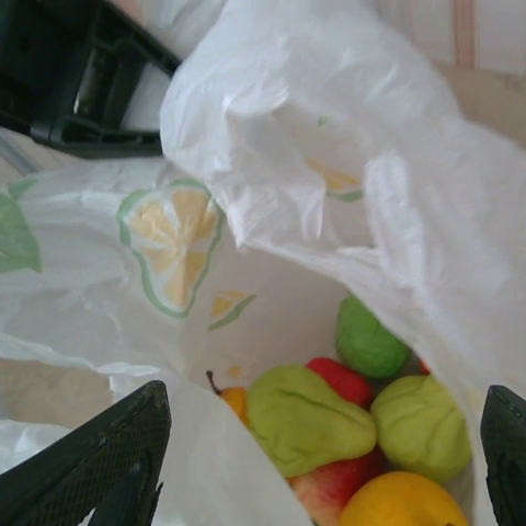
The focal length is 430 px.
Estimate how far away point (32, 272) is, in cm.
18.3
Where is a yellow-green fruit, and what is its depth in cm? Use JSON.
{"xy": [421, 427], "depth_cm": 27.8}
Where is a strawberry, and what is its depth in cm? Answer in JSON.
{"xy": [345, 382], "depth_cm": 32.5}
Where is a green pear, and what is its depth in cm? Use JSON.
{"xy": [305, 426], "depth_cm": 28.0}
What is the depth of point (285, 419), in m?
0.282
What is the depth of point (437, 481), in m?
0.279
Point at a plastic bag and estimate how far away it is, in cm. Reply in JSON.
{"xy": [243, 284], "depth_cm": 48.3}
